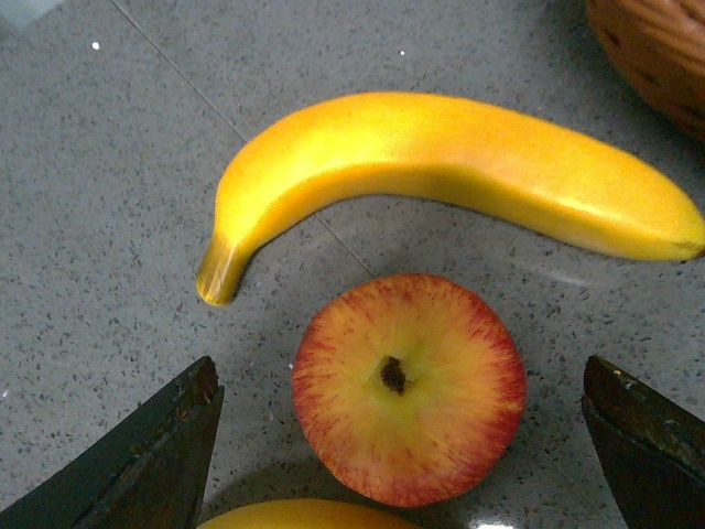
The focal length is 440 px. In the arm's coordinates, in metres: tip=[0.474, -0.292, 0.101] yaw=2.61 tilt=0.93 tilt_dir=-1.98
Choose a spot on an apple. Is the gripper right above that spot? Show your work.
Apple: at (410, 379)
Where the gripper would land: (393, 371)
Offset right in the image ≈ 0.004 m
Offset up in the image ≈ -0.002 m
Image right, in the arm's axes = (cos(yaw), sin(yaw)) = (cos(2.61), sin(2.61)) = (-0.862, 0.507)
Image up, in the arm's axes = (-sin(yaw), cos(yaw)) = (-0.507, -0.862)
Move = offset right · image right + offset up · image up = 0.004 · (-0.862, 0.507) + (-0.002) · (-0.507, -0.862) = (-0.002, 0.004) m
Target = tip + move = (0.474, -0.292) + (-0.002, 0.004) = (0.472, -0.288) m
Distance to move = √((-0.002)² + 0.004²) = 0.004 m
Lined up (within 0.02 m)? 0.004 < 0.02, so yes
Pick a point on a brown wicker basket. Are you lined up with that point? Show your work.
Brown wicker basket: at (652, 39)
Where the gripper would land: (393, 371)
Offset right in the image ≈ 0.084 m
Offset up in the image ≈ 0.103 m
Image right, in the arm's axes = (cos(yaw), sin(yaw)) = (cos(2.61), sin(2.61)) = (-0.862, 0.507)
Image up, in the arm's axes = (-sin(yaw), cos(yaw)) = (-0.507, -0.862)
Move = offset right · image right + offset up · image up = 0.084 · (-0.862, 0.507) + 0.103 · (-0.507, -0.862) = (-0.125, -0.046) m
Target = tip + move = (0.474, -0.292) + (-0.125, -0.046) = (0.349, -0.338) m
Distance to move = √((-0.125)² + (-0.046)²) = 0.133 m
Lined up (within 0.02 m)? 0.133 ≥ 0.02, so no
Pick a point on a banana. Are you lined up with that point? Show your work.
Banana: at (500, 162)
Where the gripper would land: (393, 371)
Offset right in the image ≈ 0.038 m
Offset up in the image ≈ 0.077 m
Image right, in the arm's axes = (cos(yaw), sin(yaw)) = (cos(2.61), sin(2.61)) = (-0.862, 0.507)
Image up, in the arm's axes = (-sin(yaw), cos(yaw)) = (-0.507, -0.862)
Move = offset right · image right + offset up · image up = 0.038 · (-0.862, 0.507) + 0.077 · (-0.507, -0.862) = (-0.072, -0.047) m
Target = tip + move = (0.474, -0.292) + (-0.072, -0.047) = (0.402, -0.339) m
Distance to move = √((-0.072)² + (-0.047)²) = 0.086 m
Lined up (within 0.02 m)? 0.086 ≥ 0.02, so no
